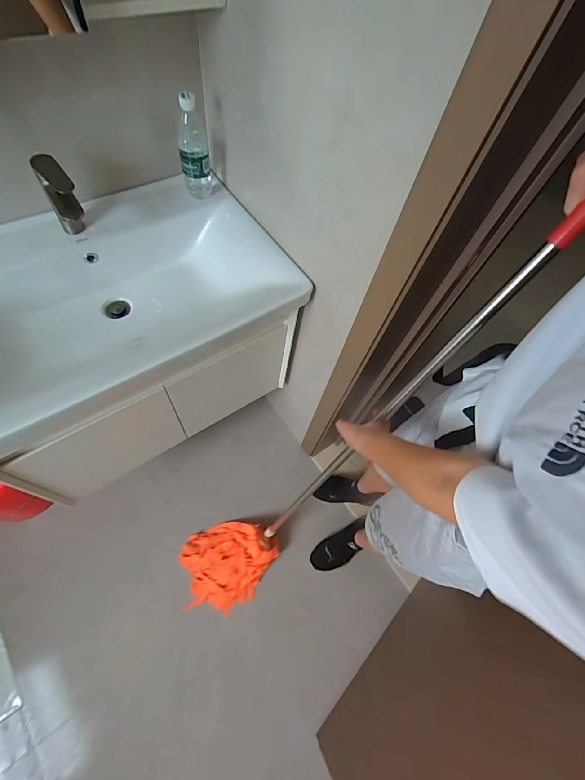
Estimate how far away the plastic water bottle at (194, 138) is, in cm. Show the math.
Endpoints: (183, 90), (201, 198)
Actual size ≈ 25.4 cm
Apparent size = √((201 - 183)² + (198 - 90)²) = 109 px
Focal length ≈ 350 px
Distance = focal length · actual size / apparent size = 350 · 25.4 / 109 = 81.6 cm
